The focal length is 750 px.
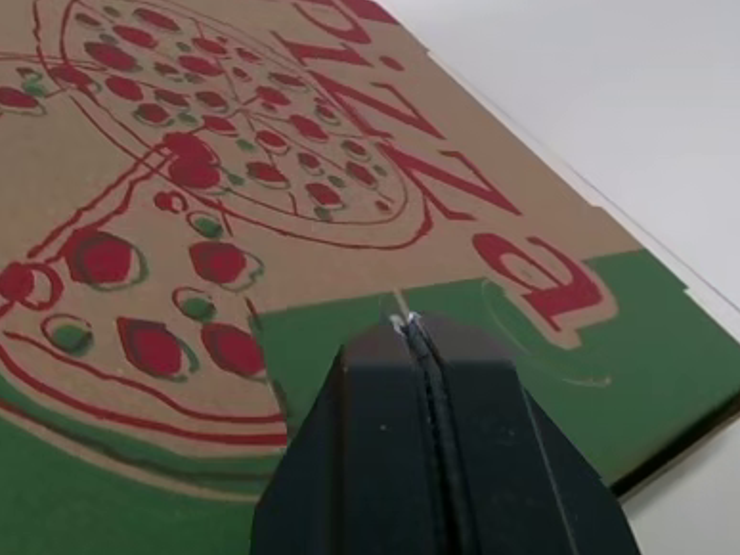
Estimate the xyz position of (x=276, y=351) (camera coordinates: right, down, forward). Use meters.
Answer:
(-0.014, 0.011, 0.114)

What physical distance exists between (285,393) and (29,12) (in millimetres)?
115

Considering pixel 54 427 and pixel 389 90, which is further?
pixel 389 90

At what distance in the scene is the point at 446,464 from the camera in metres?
0.066

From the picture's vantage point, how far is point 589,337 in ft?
0.527

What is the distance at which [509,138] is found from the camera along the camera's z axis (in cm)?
25.3

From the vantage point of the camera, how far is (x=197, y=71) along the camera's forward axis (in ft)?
0.587

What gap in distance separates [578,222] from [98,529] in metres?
0.166

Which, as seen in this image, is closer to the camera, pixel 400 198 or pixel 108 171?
pixel 108 171

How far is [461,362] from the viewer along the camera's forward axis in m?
0.077

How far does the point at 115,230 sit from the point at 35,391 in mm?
35

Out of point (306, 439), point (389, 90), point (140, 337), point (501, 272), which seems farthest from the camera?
point (389, 90)

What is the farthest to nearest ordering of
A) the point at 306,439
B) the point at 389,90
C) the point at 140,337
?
the point at 389,90 → the point at 140,337 → the point at 306,439

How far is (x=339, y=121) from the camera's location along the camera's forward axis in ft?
0.633

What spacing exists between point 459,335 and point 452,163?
0.416ft

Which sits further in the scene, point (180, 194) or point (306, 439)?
point (180, 194)

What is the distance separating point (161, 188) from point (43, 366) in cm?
4.8

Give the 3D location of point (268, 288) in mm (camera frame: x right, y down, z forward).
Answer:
(-17, 2, 124)

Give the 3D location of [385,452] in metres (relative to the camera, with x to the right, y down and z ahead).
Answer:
(0.001, 0.015, 0.066)

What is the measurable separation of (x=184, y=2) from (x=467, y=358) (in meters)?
0.170

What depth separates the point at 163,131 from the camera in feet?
0.490

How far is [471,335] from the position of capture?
8.5 centimetres

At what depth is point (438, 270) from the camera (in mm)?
156
